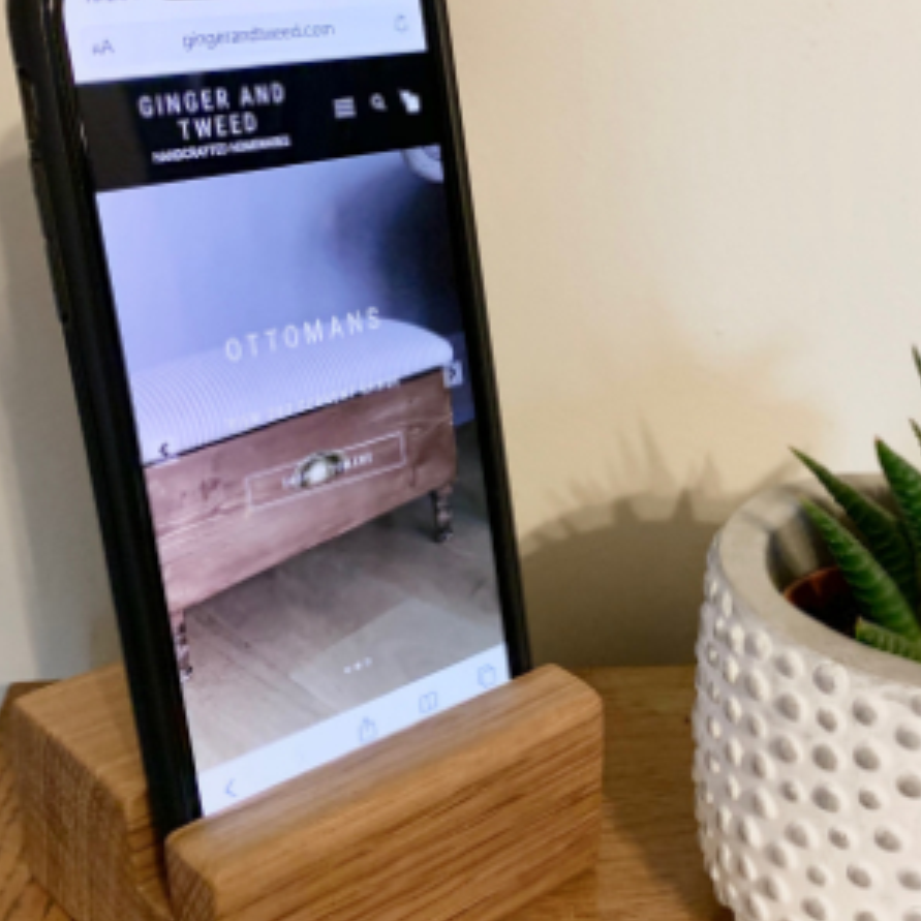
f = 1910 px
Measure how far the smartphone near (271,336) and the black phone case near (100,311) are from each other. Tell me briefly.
About 3.1 cm, straight-line.
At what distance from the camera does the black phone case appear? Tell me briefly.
28.2 cm.
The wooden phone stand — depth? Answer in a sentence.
It's 29.2 cm away.
